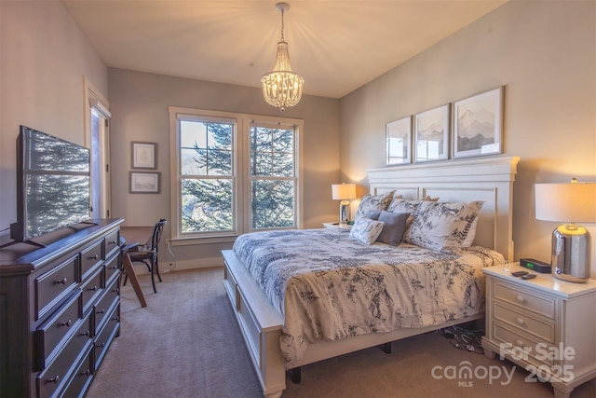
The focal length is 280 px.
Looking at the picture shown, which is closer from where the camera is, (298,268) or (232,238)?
(298,268)

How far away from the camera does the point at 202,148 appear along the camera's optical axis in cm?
442

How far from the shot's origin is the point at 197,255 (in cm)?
437

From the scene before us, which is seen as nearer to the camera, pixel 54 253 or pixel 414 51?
pixel 54 253

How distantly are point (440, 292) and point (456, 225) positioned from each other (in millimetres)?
640

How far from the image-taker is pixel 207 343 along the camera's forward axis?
2305 millimetres

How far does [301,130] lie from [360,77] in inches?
50.5

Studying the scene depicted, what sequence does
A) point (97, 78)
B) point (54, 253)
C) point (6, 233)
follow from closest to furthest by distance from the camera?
1. point (54, 253)
2. point (6, 233)
3. point (97, 78)

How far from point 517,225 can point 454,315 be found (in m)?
1.01

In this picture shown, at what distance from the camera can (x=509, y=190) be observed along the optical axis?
241 cm

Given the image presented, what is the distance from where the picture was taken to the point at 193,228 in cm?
440

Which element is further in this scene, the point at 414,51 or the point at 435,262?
the point at 414,51

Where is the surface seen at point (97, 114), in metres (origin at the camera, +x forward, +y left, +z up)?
(3.54, 2.50, 1.05)

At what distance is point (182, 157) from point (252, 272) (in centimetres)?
267

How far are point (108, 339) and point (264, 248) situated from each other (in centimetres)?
135

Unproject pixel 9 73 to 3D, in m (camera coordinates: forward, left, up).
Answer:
(1.73, 1.76, 0.77)

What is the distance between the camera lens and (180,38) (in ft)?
10.3

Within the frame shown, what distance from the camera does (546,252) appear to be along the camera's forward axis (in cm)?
227

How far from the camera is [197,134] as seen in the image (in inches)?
173

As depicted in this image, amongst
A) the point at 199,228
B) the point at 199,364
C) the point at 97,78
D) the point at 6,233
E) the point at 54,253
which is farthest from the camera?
the point at 199,228

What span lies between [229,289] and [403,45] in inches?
132

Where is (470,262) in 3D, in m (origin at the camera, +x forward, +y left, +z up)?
(2.25, -1.37, -0.50)

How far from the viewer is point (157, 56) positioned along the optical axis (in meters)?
3.54
